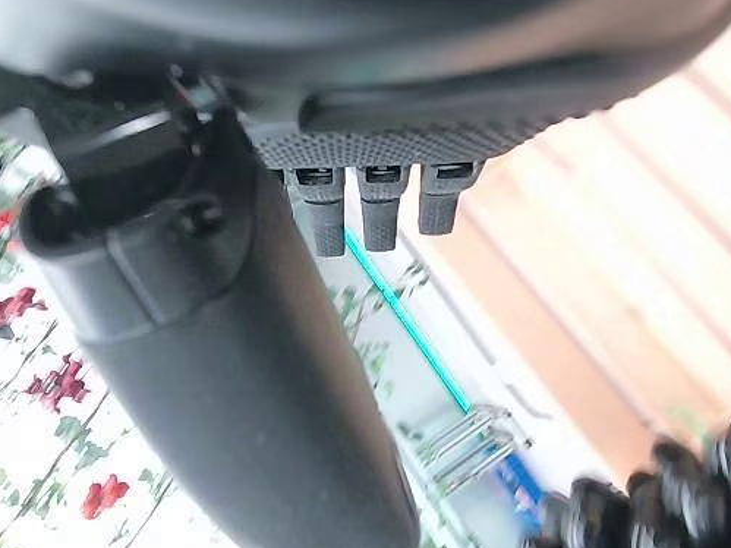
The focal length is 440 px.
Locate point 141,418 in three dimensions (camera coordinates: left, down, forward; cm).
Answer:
(3.1, 2.0, 5.8)

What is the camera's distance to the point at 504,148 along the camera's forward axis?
8.7 cm

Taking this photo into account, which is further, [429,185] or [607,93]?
[429,185]

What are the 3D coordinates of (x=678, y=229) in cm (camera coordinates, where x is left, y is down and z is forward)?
(-21.7, -3.0, 33.4)

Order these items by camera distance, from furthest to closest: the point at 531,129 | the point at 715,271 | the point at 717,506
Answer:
the point at 715,271
the point at 717,506
the point at 531,129

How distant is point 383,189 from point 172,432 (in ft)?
0.37

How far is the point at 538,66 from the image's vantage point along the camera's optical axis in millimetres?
53

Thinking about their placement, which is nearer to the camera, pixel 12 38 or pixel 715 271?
pixel 12 38

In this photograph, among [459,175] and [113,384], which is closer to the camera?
[113,384]

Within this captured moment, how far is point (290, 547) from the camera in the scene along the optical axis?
0.232 ft

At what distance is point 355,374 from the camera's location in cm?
7.3

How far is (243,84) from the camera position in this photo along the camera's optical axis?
5.1 cm

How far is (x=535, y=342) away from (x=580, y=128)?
185mm

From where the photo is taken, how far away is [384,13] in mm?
44

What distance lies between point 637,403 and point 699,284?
0.409ft

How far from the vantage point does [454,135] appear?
75 millimetres

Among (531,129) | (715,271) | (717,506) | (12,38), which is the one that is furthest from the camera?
(715,271)

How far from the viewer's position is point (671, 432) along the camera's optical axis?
0.40 meters

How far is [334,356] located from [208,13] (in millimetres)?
46

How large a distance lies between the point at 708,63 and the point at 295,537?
13.02 inches

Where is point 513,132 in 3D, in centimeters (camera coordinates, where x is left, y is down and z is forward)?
(-2.2, -2.1, 7.1)

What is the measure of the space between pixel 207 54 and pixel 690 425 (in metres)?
0.48

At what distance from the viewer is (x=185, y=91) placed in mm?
50
